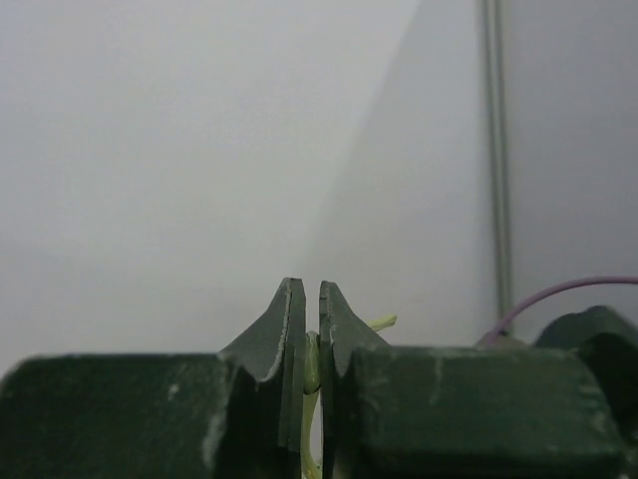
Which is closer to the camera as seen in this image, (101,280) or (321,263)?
(101,280)

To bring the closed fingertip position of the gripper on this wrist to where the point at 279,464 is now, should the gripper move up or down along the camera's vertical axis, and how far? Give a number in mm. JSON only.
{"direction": "down", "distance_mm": 21}

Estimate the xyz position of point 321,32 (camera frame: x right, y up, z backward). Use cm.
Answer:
(0.2, 29.5, -54.9)

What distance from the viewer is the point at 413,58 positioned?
2.116ft

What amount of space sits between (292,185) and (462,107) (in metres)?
0.389

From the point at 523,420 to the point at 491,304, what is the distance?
0.952 metres

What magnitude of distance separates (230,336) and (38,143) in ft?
1.005

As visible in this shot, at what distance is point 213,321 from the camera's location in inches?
19.99

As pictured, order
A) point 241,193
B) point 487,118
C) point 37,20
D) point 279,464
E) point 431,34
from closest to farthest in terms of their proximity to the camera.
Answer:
point 279,464 → point 37,20 → point 241,193 → point 431,34 → point 487,118

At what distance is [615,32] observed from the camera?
624 mm

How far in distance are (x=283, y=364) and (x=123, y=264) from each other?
44.2cm

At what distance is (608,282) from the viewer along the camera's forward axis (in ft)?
2.501

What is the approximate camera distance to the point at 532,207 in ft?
2.735

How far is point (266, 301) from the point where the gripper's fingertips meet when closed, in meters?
0.404

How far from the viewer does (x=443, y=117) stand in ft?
2.295

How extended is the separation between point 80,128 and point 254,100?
0.676ft

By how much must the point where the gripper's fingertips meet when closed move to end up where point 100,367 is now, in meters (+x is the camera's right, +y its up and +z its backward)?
(-0.015, 0.007, 0.116)

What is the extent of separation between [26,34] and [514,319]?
3.455 ft

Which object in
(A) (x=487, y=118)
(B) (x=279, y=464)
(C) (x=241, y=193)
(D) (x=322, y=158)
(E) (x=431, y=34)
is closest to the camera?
(B) (x=279, y=464)

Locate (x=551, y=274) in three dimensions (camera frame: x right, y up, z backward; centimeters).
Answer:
(51.2, -7.3, -85.6)

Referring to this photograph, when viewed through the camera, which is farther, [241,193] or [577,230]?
[577,230]

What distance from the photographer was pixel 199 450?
0.096 feet

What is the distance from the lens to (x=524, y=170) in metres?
0.818

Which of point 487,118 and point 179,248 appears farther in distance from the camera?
point 487,118

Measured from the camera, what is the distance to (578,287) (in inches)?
32.10

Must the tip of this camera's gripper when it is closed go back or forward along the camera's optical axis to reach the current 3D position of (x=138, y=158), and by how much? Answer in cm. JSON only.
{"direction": "forward", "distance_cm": 29.9}

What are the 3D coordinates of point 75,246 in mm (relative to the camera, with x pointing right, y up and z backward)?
(-268, -6, -425)
